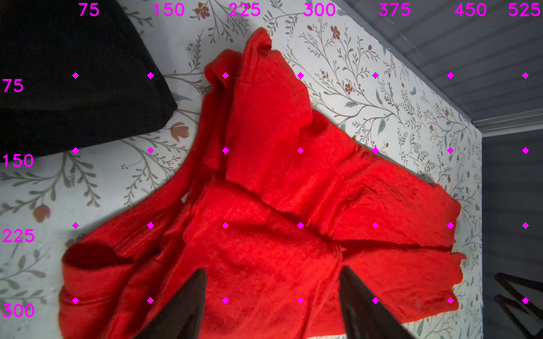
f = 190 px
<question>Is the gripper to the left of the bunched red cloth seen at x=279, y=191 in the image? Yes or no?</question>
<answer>yes</answer>
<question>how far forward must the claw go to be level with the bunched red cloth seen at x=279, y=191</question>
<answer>I'd say 11.2 centimetres.</answer>
